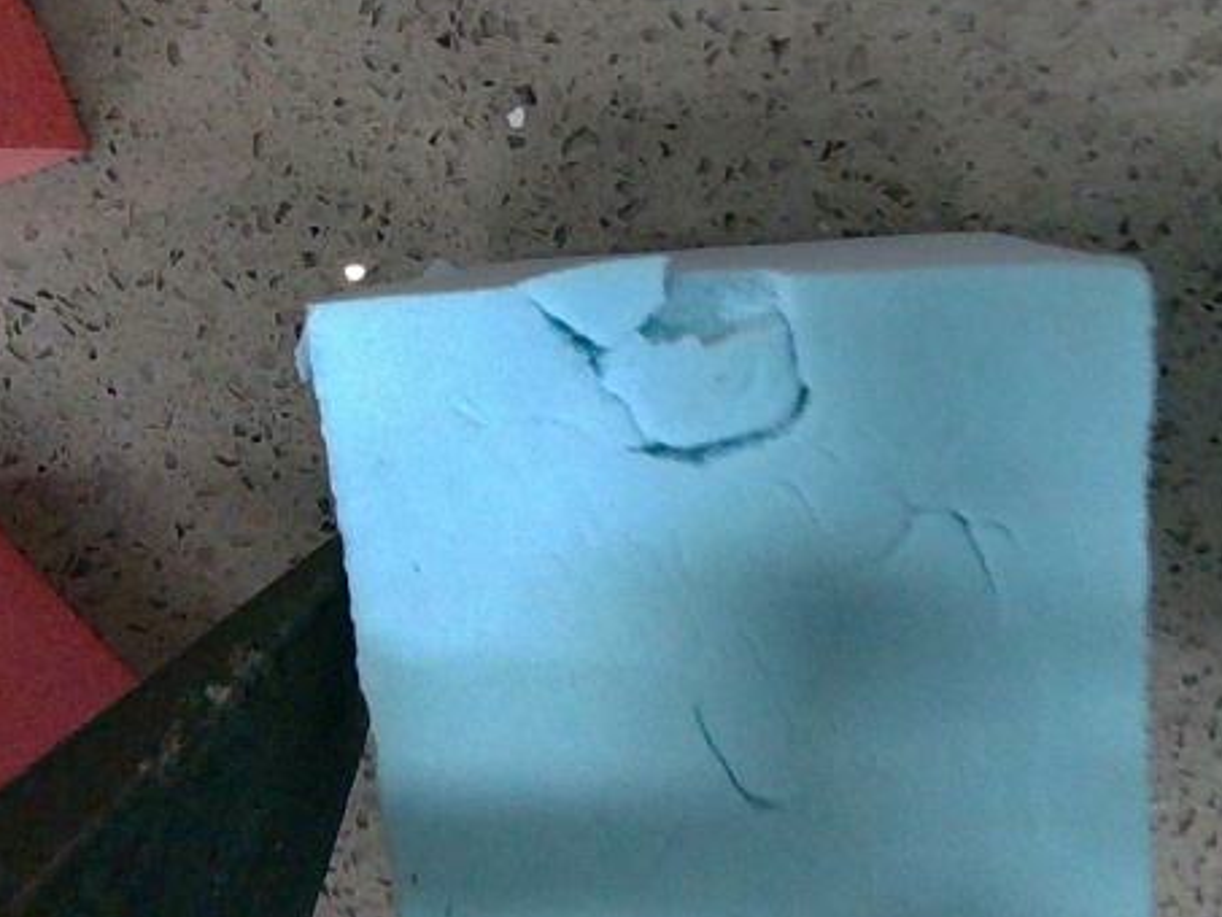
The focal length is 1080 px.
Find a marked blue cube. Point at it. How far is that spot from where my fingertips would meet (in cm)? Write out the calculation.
Where the fingertips would meet: at (833, 567), depth ≈ 10.2 cm
Marked blue cube: at (745, 546), depth ≈ 7.4 cm
Forward = object depth − fingertip depth = 7.4 − 10.2 = -2.8 cm
Right of the fingertips ≈ -0.9 cm
Down from the fingertips ≈ -0.7 cm
Total distance = √(forward² + right² + down²) = √((-2.8)² + (-0.9)² + (-0.7)²) = 3.0 cm
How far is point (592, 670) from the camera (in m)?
0.07
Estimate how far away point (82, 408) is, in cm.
13.0
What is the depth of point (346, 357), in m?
0.07
